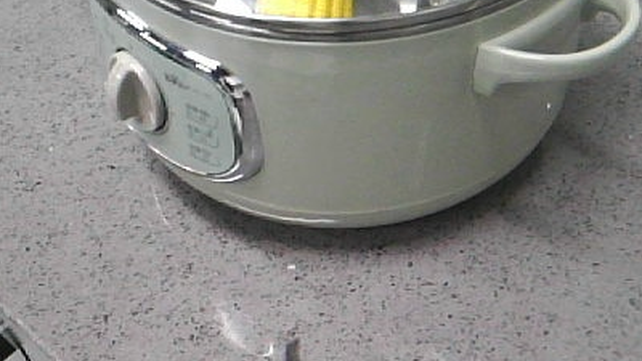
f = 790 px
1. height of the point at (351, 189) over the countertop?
5.3 centimeters.
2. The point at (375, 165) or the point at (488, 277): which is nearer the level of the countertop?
The point at (488, 277).
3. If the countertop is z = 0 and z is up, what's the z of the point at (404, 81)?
11.3 centimeters.
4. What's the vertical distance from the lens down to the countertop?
32.4 centimeters.
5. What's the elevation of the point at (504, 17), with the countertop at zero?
13.1 centimeters.
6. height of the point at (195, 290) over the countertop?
0.0 centimeters.
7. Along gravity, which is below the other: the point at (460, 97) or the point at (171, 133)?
The point at (171, 133).
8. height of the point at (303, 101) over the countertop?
10.5 centimeters.
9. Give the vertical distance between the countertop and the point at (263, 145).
7.9 centimeters.
